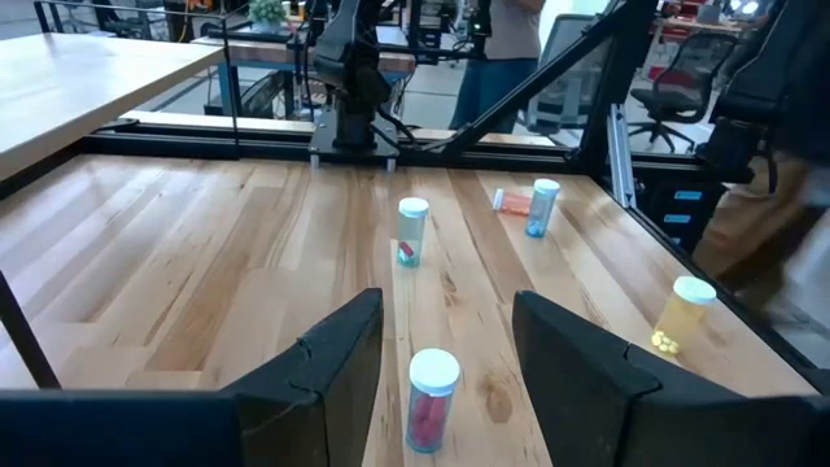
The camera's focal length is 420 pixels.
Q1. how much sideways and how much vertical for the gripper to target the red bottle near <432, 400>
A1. 0.003 m to the left and 0.099 m down

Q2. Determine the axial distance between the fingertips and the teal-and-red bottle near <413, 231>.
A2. 0.267 m

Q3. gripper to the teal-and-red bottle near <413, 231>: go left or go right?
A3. left

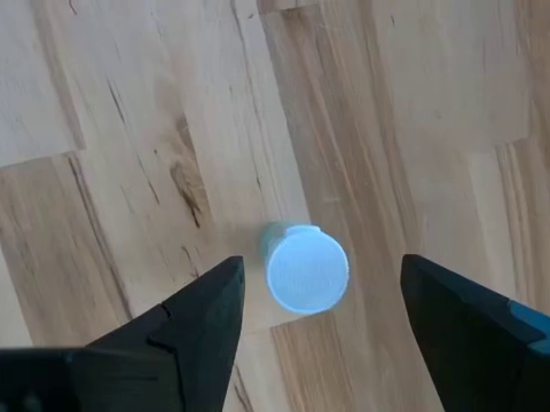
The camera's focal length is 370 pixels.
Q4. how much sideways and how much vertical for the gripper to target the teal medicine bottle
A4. 0.006 m to the left and 0.004 m down

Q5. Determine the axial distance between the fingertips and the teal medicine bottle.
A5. 0.006 m

